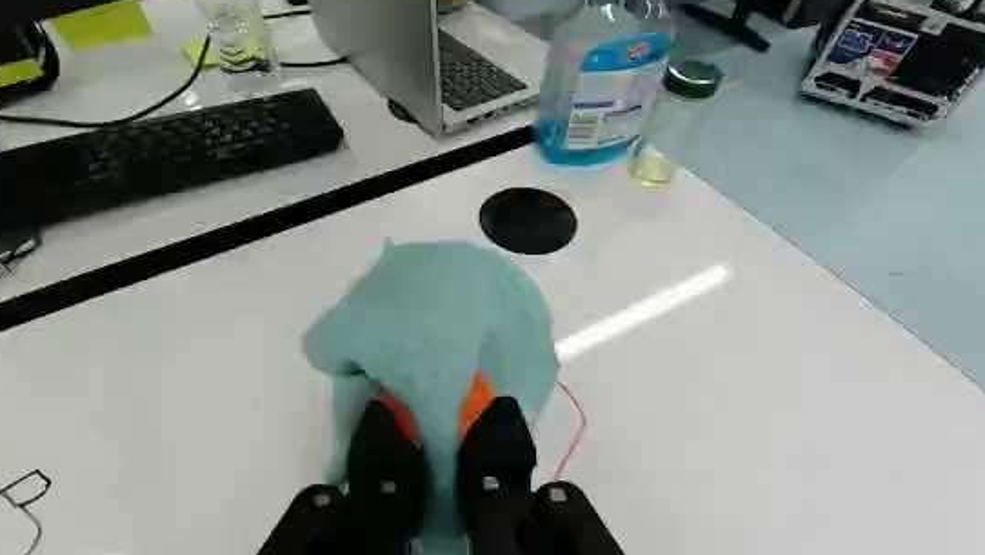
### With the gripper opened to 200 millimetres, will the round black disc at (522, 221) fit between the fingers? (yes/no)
yes

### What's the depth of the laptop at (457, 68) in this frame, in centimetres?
52.9

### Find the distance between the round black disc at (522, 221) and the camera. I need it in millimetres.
407

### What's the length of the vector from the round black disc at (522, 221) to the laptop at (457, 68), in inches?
9.8

